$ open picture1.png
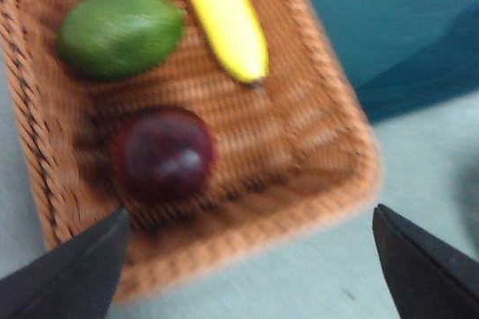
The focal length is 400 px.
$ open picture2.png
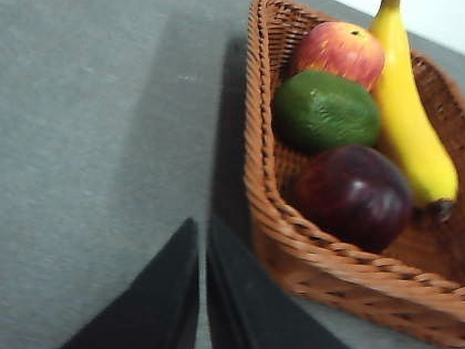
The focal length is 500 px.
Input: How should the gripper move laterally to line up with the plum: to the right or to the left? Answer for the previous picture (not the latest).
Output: Left.
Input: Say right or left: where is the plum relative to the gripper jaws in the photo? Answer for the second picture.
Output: Right.
